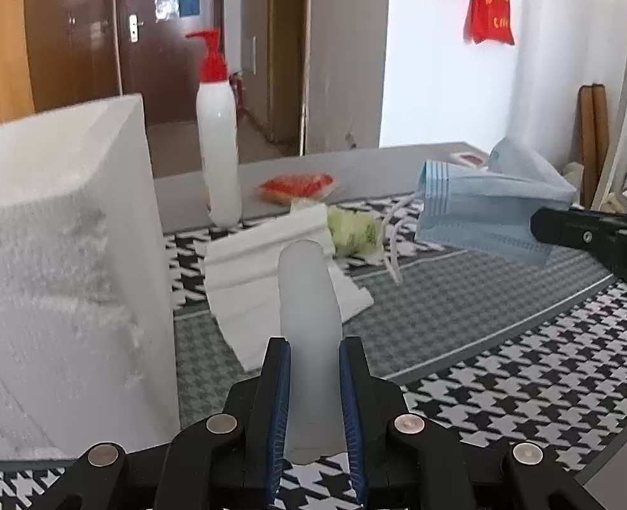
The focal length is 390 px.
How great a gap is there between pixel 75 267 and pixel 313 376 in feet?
0.294

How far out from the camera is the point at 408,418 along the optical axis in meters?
0.081

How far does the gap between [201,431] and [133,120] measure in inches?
7.32

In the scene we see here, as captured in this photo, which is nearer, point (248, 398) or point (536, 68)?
point (248, 398)

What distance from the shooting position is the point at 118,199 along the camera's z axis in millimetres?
146

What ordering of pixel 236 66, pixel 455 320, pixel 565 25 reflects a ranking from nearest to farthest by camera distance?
pixel 455 320, pixel 565 25, pixel 236 66

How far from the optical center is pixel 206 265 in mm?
343

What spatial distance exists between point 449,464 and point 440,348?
0.697 ft

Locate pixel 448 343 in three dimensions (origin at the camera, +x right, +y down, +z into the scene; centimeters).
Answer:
(9.8, 6.5, 26.9)

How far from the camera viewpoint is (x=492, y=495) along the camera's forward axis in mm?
64

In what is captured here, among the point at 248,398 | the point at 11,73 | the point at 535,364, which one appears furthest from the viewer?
the point at 11,73

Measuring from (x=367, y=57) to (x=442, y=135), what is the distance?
0.462 metres

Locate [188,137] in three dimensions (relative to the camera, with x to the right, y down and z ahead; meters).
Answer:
(-1.055, -0.984, 3.070)

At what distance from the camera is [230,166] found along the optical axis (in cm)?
36.7

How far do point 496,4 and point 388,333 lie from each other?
1.540m

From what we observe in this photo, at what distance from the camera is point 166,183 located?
49.3 centimetres

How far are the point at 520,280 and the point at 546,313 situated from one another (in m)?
0.048

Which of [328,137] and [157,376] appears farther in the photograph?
[328,137]

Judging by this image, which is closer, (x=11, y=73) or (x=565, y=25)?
(x=11, y=73)

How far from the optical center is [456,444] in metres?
0.072

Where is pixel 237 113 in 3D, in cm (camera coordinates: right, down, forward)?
(-72.4, -135.3, 351.3)

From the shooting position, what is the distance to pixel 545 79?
5.211 ft

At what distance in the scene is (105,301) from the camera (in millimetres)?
131
